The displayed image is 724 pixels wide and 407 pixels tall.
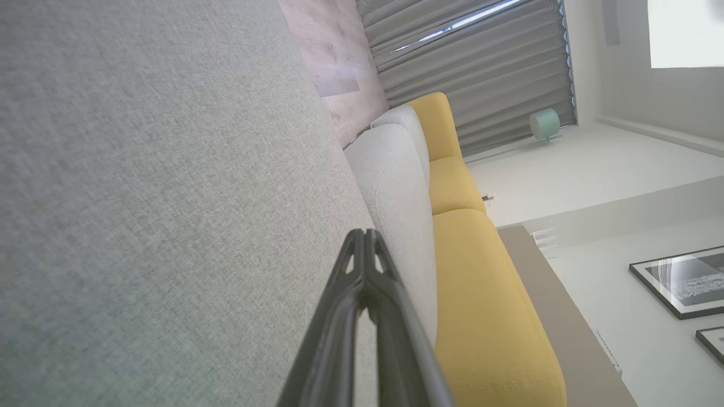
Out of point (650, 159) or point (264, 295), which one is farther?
point (650, 159)

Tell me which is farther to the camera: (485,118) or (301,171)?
(485,118)

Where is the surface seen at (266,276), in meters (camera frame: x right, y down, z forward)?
(-0.059, 0.038, 0.172)

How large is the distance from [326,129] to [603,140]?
3.23 m

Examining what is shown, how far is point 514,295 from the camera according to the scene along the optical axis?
0.99m

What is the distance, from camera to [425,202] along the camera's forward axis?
1.21 meters

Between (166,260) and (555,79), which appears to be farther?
(555,79)

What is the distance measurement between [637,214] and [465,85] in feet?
7.19

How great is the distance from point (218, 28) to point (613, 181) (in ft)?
8.20

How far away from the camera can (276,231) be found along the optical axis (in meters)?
0.19

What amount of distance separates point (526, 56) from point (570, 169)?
4.999 ft

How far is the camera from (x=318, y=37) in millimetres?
1563

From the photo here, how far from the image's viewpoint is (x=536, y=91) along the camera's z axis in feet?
10.10

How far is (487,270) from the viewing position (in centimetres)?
113.0

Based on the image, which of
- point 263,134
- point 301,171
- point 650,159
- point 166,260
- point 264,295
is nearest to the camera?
point 166,260

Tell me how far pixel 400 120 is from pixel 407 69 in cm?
190.6

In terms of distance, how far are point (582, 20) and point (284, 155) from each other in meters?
3.86

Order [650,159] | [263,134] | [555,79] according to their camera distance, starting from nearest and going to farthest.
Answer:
[263,134] < [650,159] < [555,79]

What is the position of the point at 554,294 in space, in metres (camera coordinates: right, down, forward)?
(0.904, 0.369, 1.274)

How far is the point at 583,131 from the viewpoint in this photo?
9.436 ft

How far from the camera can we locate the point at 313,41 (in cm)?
145.5

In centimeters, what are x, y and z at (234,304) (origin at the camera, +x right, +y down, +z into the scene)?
(-6.8, 4.8, 14.7)

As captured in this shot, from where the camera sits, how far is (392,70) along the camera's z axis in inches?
128.02
